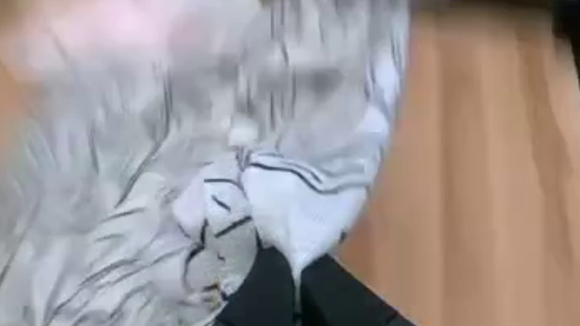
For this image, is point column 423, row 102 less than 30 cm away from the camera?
no

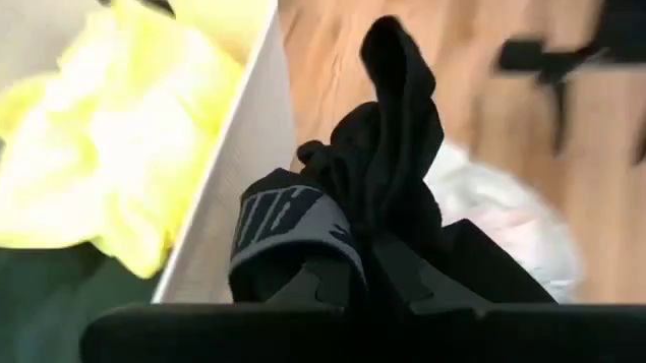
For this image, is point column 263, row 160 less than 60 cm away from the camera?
yes

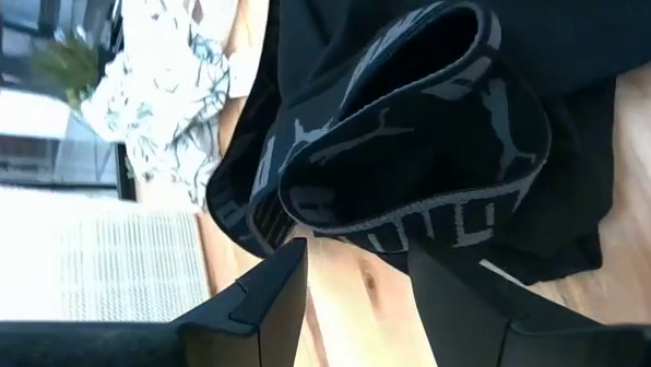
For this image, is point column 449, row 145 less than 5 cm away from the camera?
no

